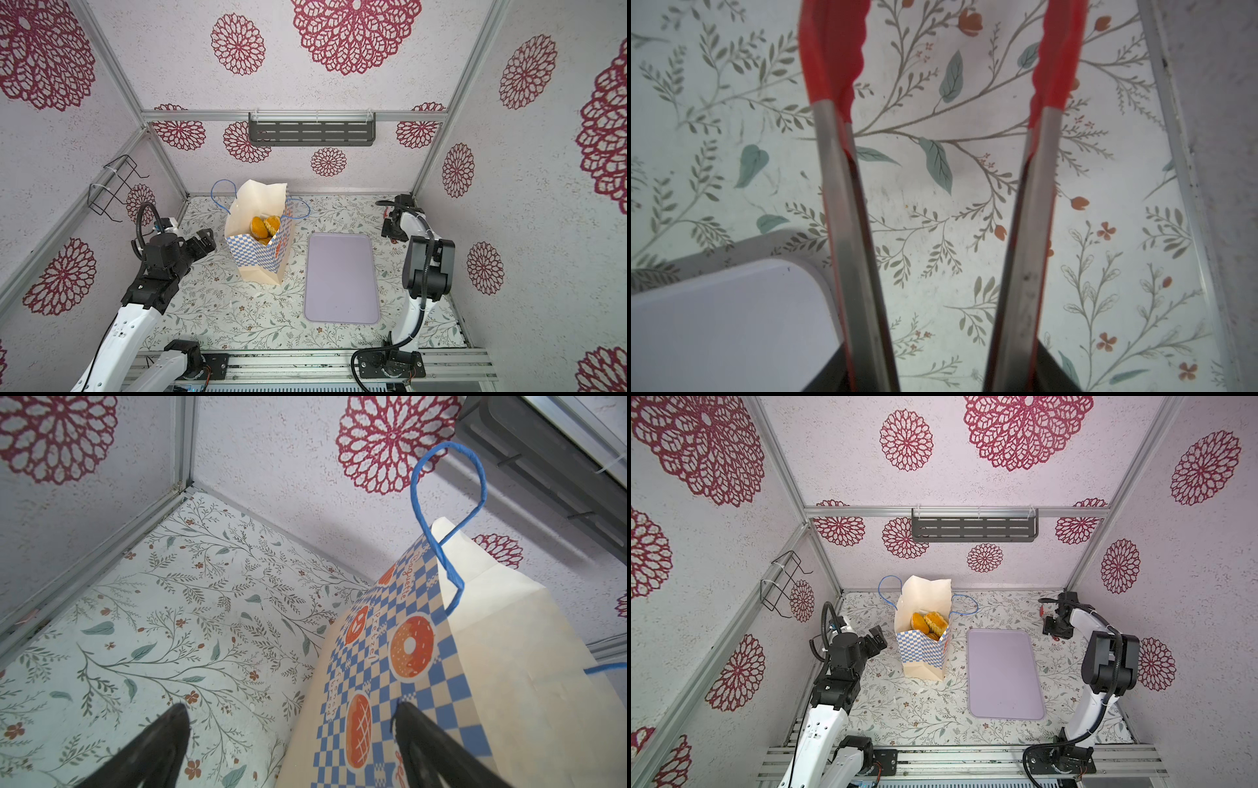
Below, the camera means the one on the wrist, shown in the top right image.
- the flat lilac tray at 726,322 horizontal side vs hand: left
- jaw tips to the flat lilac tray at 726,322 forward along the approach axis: 3.9 cm
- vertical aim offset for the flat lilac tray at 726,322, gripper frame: down: 6.0 cm
